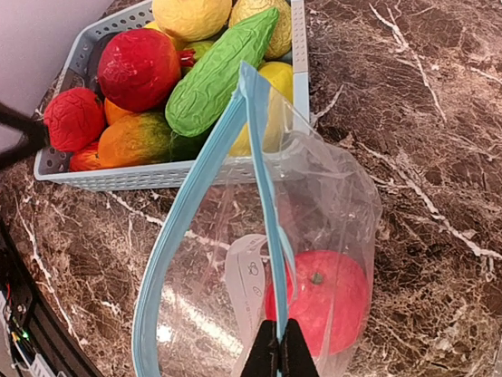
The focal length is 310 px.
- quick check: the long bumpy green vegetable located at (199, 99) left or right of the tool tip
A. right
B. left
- B.
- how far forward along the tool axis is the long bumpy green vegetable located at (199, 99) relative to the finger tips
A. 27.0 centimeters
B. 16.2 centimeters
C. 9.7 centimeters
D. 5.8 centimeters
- B.
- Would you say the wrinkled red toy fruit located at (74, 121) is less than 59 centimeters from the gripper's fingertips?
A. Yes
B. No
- A.
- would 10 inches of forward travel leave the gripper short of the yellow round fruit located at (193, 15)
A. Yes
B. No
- B.
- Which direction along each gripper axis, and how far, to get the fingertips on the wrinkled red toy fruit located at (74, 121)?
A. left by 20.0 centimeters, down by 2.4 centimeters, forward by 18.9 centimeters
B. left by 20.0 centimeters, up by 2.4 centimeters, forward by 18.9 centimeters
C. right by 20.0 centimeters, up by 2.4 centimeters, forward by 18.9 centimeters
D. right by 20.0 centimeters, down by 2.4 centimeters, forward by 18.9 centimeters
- B.
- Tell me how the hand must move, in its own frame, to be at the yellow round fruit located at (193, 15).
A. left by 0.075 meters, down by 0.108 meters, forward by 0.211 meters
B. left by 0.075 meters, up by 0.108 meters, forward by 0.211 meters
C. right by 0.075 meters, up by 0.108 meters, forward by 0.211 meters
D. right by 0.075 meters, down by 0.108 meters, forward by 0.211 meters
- B.
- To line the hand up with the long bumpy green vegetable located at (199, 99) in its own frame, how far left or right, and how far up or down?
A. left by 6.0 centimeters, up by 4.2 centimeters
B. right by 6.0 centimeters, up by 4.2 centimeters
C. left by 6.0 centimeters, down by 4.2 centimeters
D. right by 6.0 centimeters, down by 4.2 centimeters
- A.
